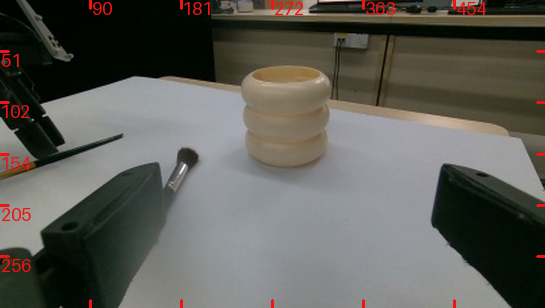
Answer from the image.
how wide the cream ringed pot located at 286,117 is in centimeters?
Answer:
9.6 centimeters.
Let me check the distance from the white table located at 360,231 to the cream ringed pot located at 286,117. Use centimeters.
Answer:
13.4 centimeters.
